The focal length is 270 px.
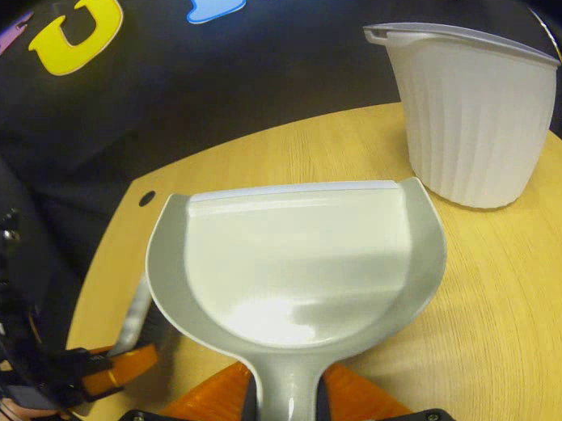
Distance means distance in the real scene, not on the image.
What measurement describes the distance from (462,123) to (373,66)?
34.8cm

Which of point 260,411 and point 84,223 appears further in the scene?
point 84,223

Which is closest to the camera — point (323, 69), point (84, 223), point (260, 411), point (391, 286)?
point (260, 411)

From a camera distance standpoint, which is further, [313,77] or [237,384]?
[313,77]

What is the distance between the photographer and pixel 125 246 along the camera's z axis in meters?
0.520

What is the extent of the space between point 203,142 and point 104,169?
306mm

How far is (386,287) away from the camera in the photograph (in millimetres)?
156

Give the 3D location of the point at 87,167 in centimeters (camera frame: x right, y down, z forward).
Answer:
(-54.3, -16.3, 57.9)

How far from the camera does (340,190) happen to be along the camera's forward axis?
7.58 inches

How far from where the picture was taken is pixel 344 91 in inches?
19.78

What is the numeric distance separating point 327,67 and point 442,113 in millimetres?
330

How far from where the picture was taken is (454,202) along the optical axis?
0.307 meters

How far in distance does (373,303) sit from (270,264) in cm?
7.7

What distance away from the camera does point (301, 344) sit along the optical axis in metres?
0.141

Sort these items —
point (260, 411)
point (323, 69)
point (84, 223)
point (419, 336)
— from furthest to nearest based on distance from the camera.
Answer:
1. point (84, 223)
2. point (323, 69)
3. point (419, 336)
4. point (260, 411)

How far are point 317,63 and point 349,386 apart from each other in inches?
22.01

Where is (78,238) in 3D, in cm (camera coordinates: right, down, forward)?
(-66.9, 7.6, 66.2)

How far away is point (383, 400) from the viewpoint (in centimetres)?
7.6

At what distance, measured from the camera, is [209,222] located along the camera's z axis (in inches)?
7.72

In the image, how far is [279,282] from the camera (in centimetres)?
16.9

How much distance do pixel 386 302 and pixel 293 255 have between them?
7.4 cm

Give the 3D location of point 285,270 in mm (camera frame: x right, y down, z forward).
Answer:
(3, 46, 173)

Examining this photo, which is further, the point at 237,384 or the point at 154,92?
the point at 154,92
